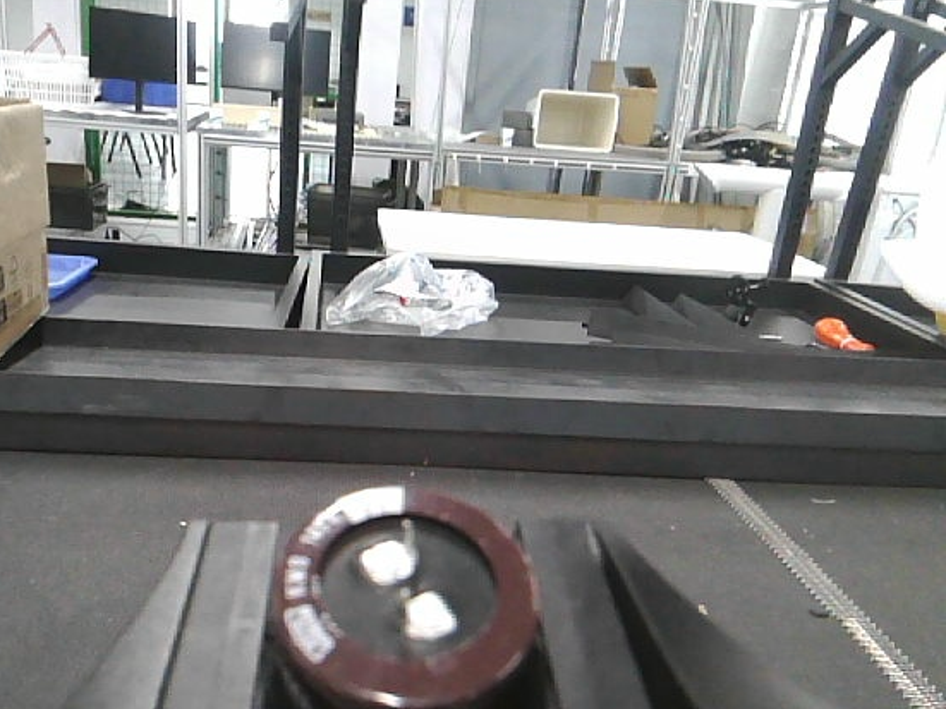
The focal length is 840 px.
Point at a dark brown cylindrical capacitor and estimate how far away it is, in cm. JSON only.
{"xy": [406, 594], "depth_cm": 8.8}
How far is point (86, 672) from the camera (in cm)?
51.9
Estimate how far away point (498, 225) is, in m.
2.319
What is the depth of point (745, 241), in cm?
229.7
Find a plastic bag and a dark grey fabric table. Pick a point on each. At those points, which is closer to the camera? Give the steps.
Plastic bag: pixel (412, 296), depth ≈ 149.8 cm
Dark grey fabric table: pixel (4, 553), depth ≈ 62.7 cm
Depths: 62.7 < 149.8
Answer: dark grey fabric table
